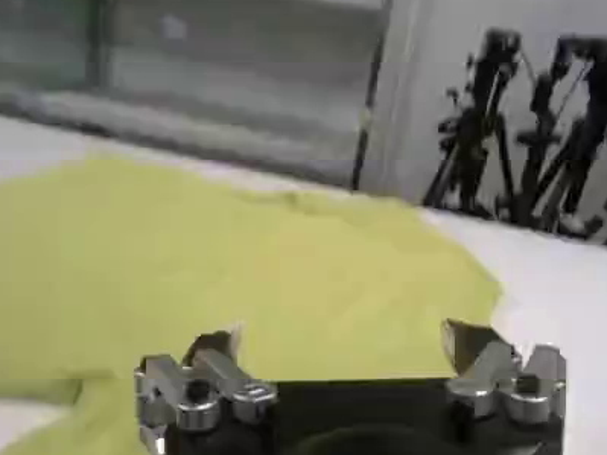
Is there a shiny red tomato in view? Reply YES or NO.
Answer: NO
Locate the T-shirt and estimate the distance from the camera (cm). Not visible? Then just say 'n/a'.
Answer: (177, 276), 40.9 cm
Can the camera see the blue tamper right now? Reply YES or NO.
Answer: NO
